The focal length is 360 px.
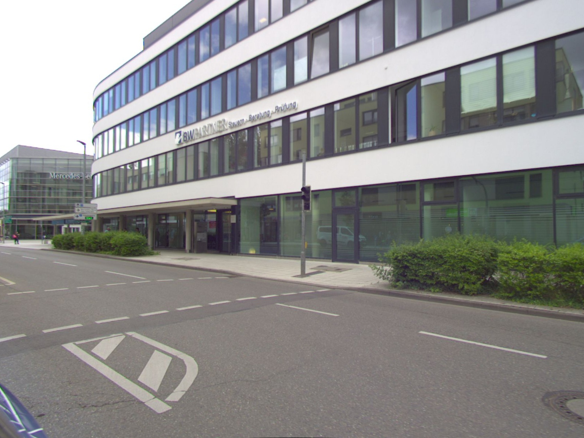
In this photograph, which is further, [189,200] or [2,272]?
[189,200]

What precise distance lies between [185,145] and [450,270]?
19.9 meters

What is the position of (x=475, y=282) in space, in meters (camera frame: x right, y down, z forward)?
(4.37, 1.47, 8.65)

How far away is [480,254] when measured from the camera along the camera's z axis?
333 inches

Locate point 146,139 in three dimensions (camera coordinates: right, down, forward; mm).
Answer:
(-11239, -5943, 28215)

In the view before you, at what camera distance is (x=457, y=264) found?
28.5ft

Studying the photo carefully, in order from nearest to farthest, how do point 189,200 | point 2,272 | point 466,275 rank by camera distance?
point 466,275, point 2,272, point 189,200

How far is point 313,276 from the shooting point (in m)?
12.3

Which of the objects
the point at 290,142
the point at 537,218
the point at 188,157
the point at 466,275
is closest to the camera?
the point at 466,275

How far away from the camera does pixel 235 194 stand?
2041 centimetres

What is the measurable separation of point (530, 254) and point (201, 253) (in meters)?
19.2

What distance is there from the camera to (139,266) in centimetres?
1561

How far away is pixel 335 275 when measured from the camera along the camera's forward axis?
40.7 ft

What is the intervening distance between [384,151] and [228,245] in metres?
14.0

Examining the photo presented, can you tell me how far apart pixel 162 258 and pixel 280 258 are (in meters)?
6.41

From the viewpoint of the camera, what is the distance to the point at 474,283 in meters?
8.48

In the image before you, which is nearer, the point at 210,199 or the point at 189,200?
the point at 210,199

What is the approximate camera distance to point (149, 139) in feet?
91.2

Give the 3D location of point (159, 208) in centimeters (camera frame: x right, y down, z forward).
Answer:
(-865, -66, 2385)

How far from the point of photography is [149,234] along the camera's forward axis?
91.6ft

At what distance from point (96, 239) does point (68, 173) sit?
60.8 m

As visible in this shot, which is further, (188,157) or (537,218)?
(188,157)

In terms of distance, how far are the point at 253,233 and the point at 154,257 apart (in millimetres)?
45764
